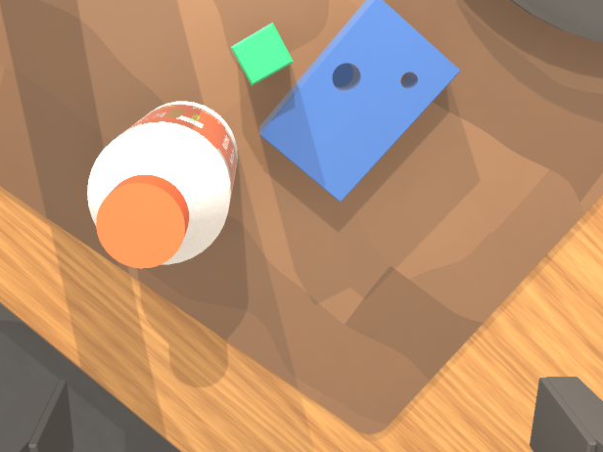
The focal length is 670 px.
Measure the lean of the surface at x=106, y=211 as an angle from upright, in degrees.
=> 90
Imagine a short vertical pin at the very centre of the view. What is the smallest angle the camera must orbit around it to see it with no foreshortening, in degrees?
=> 73
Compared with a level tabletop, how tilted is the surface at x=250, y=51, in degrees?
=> 0
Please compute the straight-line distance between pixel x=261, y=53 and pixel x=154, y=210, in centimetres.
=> 9
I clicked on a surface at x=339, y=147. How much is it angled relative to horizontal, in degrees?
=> 0
